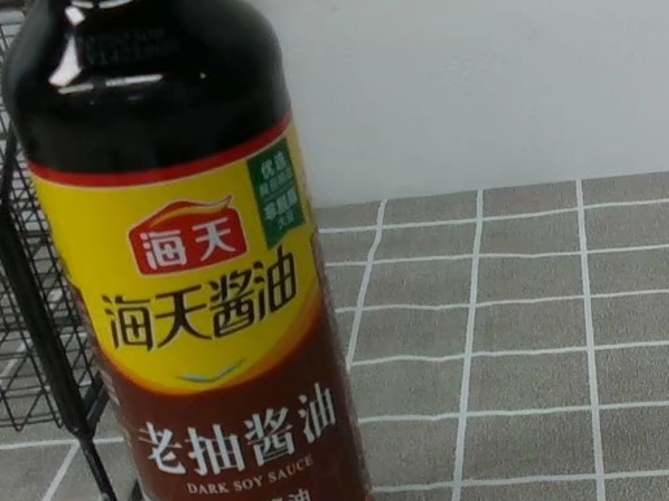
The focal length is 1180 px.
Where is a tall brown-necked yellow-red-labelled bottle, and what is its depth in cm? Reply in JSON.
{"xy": [143, 85], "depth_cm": 23.9}
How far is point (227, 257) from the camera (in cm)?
26.0
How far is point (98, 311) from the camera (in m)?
0.268
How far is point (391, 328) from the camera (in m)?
0.482
